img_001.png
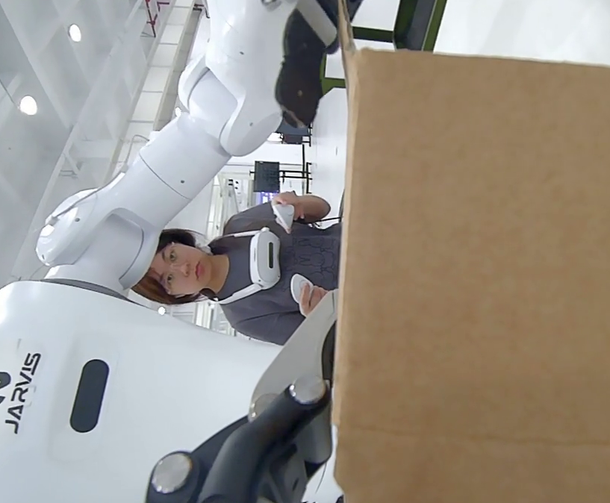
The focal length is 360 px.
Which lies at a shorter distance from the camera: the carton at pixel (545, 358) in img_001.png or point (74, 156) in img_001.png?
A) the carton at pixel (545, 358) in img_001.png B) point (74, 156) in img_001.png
A

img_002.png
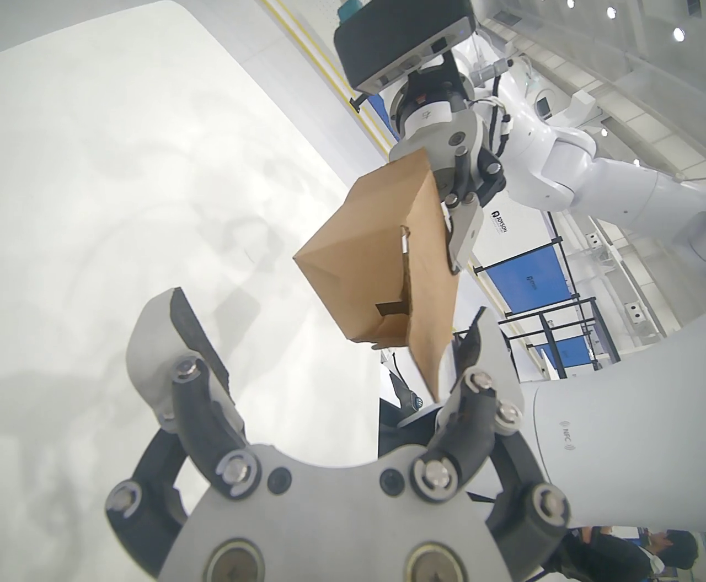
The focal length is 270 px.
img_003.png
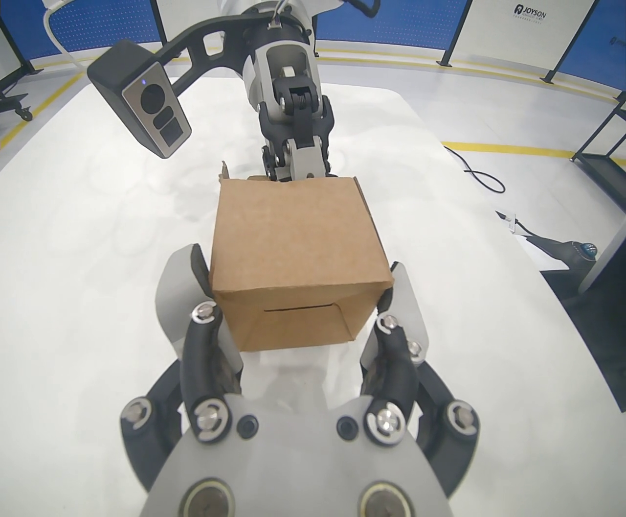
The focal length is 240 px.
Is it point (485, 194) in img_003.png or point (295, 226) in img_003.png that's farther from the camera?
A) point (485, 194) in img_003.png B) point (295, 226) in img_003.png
A

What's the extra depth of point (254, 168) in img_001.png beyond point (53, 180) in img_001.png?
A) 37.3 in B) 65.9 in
A

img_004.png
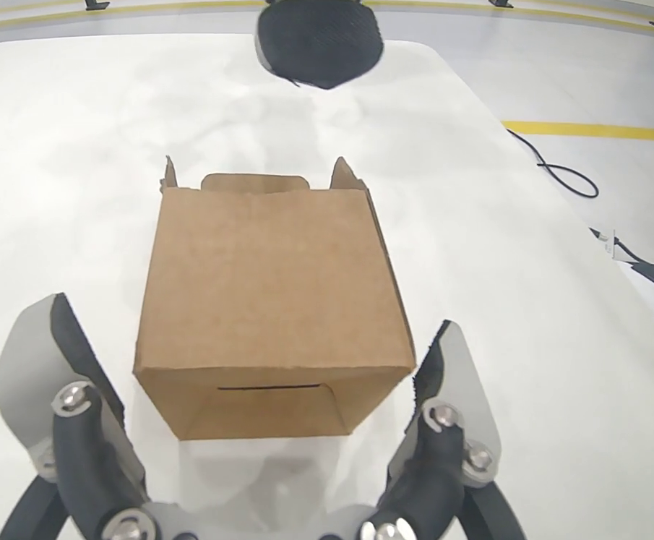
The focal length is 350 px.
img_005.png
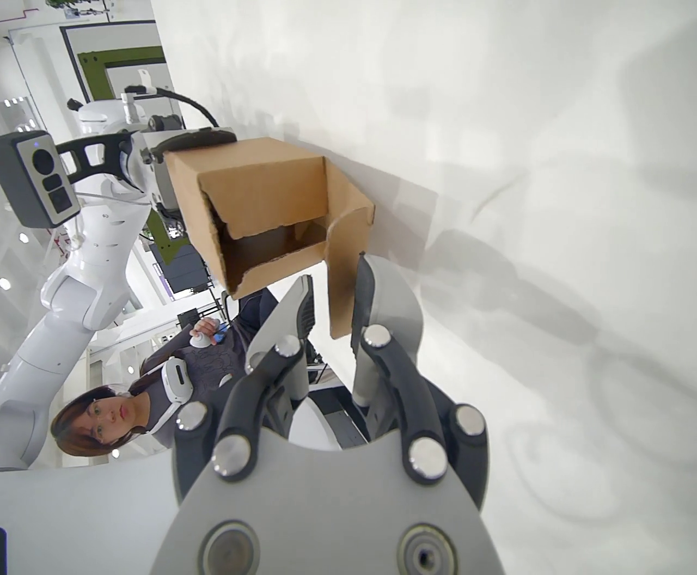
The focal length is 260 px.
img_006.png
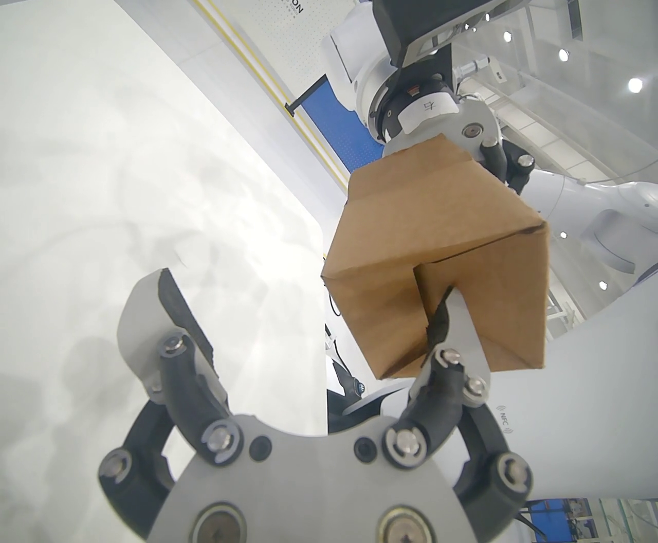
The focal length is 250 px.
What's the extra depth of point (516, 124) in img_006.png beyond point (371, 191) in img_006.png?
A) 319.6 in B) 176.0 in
B

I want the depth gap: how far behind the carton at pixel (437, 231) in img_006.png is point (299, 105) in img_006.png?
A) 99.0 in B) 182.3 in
A

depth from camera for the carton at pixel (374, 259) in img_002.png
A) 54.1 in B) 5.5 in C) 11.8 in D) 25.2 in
B

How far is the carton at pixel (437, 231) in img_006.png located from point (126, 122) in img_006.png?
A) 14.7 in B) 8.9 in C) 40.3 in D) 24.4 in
A

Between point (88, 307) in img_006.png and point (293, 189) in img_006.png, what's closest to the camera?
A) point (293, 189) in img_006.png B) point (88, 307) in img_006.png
B

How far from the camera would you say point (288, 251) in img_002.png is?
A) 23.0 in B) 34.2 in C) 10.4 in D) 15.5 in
D

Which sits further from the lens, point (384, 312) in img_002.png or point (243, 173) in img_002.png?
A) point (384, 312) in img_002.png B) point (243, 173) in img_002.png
B

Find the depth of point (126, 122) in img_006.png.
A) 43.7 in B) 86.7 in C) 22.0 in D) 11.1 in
D

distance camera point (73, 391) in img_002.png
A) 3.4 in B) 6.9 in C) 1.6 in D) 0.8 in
B

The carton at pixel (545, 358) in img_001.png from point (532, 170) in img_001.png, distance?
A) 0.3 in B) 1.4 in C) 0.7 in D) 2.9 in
B

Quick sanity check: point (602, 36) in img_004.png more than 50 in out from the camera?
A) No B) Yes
B

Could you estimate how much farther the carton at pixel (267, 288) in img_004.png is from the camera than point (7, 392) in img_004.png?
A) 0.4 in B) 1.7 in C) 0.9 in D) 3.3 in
B

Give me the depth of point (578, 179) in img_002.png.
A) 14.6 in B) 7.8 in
A

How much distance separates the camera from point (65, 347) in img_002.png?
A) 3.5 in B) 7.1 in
B

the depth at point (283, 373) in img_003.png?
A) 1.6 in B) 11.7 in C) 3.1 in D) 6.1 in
D

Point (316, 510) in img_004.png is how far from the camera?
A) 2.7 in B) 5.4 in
B

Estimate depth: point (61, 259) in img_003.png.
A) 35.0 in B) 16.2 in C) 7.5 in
C

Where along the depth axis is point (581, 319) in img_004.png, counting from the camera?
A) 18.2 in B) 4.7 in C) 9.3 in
C

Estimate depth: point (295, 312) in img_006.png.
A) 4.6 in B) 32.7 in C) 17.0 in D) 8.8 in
C

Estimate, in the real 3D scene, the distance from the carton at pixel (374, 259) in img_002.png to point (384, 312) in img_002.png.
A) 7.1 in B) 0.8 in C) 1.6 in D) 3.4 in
C

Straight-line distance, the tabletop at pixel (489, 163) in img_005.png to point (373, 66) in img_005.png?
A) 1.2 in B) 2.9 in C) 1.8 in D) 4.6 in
B

